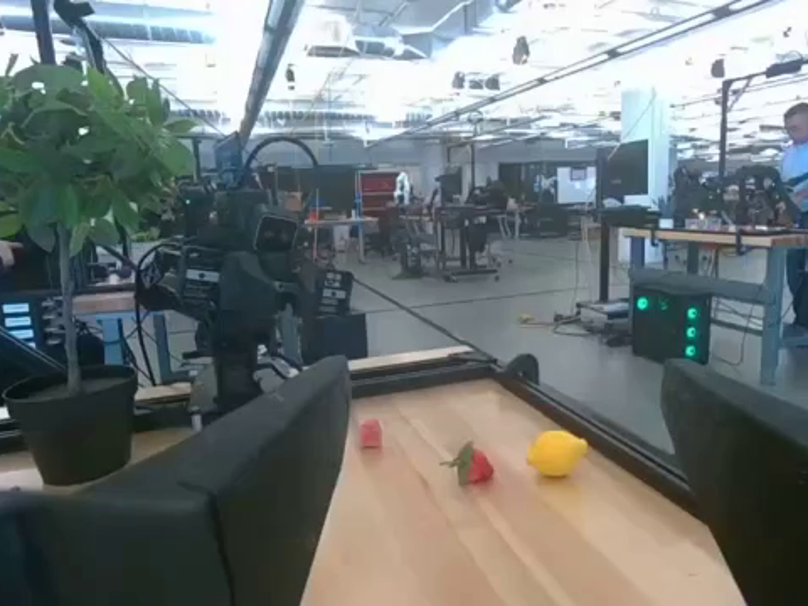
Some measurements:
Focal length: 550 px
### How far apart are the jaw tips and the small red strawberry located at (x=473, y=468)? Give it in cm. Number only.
44.2

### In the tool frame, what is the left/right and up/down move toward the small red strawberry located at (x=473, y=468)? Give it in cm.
1.5 right, 27.9 down

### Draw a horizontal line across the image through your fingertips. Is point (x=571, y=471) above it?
no

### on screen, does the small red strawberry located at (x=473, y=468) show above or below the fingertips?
below

